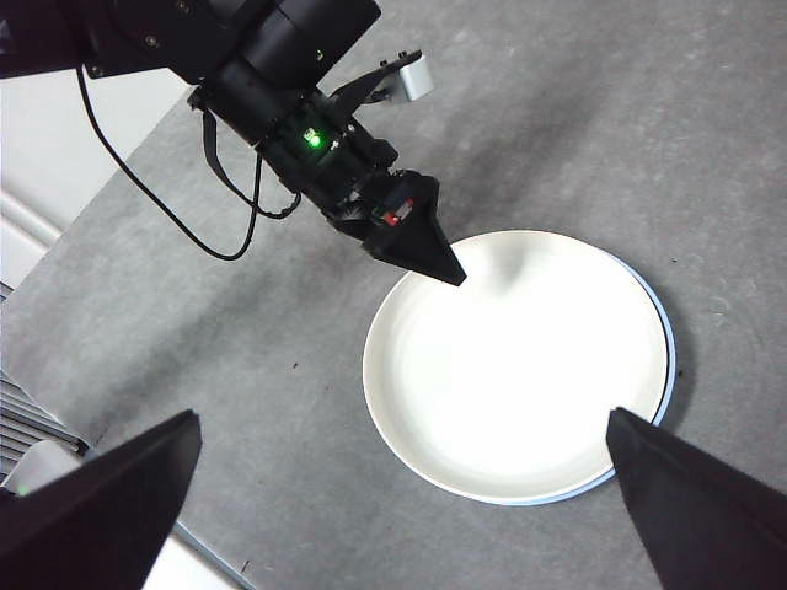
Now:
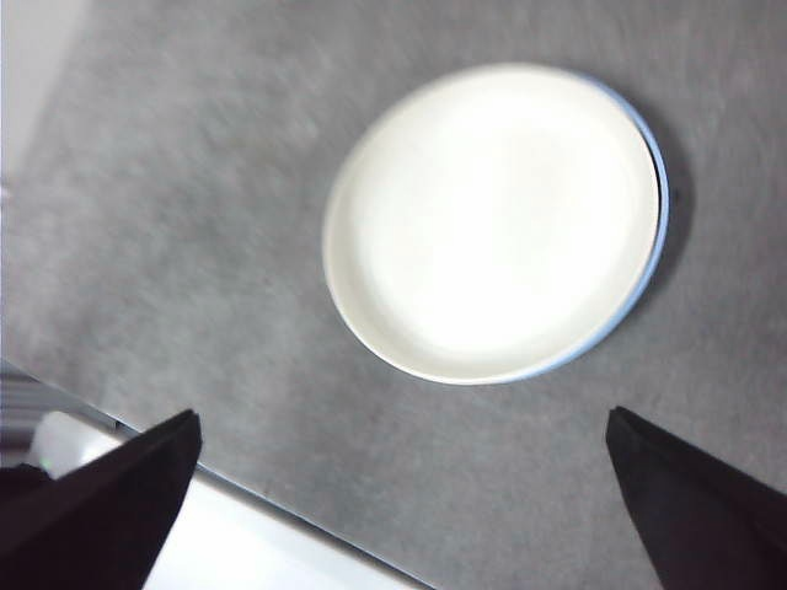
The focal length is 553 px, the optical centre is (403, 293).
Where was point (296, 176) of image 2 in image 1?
[346, 278]
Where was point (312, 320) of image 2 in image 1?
[330, 409]
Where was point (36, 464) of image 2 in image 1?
[13, 489]
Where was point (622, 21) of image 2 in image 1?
[652, 221]
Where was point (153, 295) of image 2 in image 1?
[181, 353]
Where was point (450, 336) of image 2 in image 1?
[459, 452]
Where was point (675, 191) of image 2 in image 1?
[680, 369]
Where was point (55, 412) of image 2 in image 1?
[46, 441]
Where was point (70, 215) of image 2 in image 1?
[122, 263]
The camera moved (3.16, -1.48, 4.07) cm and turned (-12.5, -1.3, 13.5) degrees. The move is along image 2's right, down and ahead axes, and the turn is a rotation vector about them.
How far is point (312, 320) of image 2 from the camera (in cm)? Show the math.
In image 1: (330, 409)
Lens distortion: small
Without the rotation = (330, 409) rotated by (12.5, 1.3, -13.5) degrees = (359, 300)
Shift in x = 359 - 312 = 47 px
Pixels from centre = 359 - 403 = -44 px
Depth = (focal length * move right - pixels from centre * move ahead) / shift = (553 * 3.16 - (-44) * 4.07) / 47 = (1747.48 - (-179.08)) / 47 = 1926.56 / 47 = 41.0 cm
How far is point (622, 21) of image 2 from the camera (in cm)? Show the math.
In image 1: (652, 221)
Lens distortion: small
Without the rotation = (652, 221) rotated by (12.5, 1.3, -13.5) degrees = (644, 28)
Shift in x = 644 - 622 = 22 px
Pixels from centre = 644 - 403 = 241 px
Depth = (focal length * move right - pixels from centre * move ahead) / shift = (553 * 3.16 - 241 * 4.07) / 22 = (1747.48 - 980.87) / 22 = 766.61 / 22 = 34.8 cm
